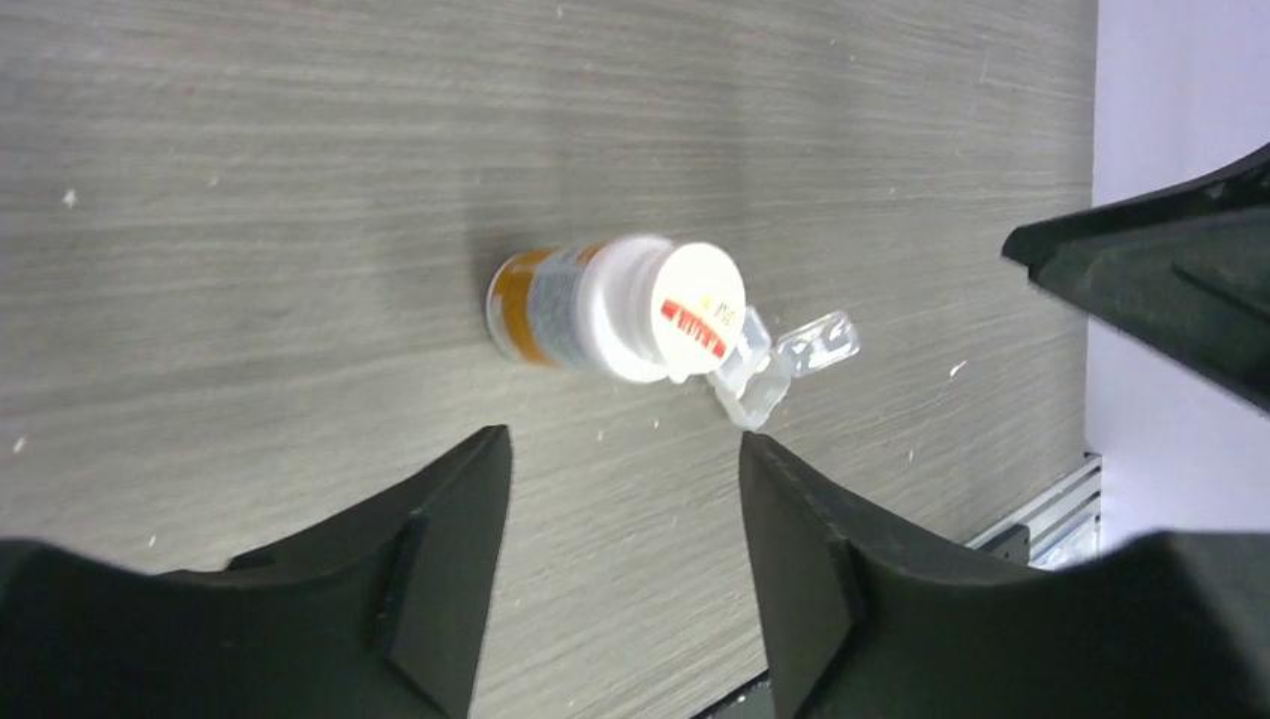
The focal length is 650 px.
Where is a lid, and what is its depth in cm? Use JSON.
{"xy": [698, 288], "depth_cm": 20.0}
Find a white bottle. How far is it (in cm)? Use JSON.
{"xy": [623, 307], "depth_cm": 20.1}
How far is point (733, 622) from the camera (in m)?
0.38
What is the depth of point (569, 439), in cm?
30.0
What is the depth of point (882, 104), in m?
0.43
